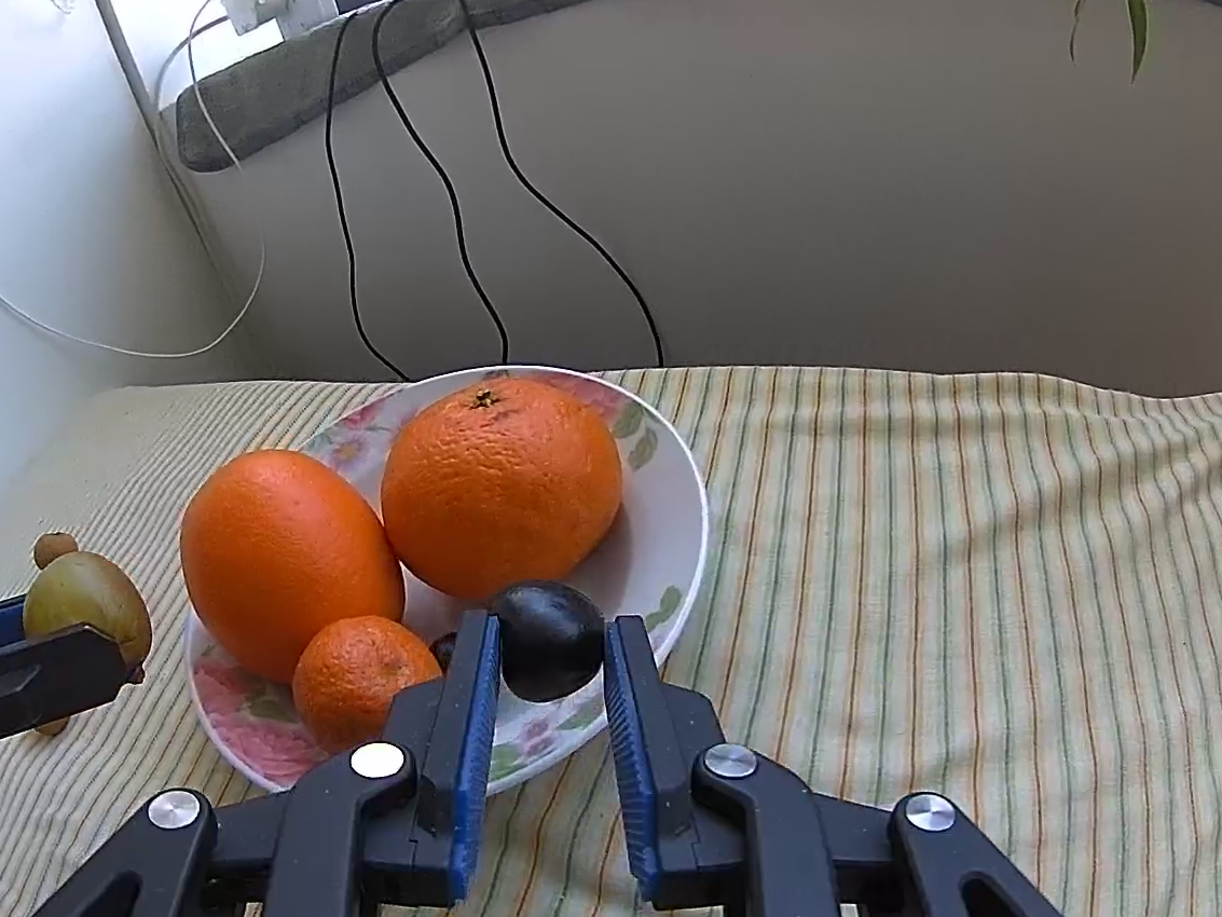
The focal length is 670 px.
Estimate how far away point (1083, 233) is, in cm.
28.3
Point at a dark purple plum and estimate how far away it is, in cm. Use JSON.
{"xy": [548, 654], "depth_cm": 11.8}
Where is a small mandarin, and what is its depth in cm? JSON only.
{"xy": [362, 681], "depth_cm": 14.3}
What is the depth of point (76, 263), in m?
0.44
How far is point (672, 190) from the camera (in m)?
0.38
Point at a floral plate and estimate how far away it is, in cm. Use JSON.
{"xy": [681, 476], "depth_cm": 19.5}
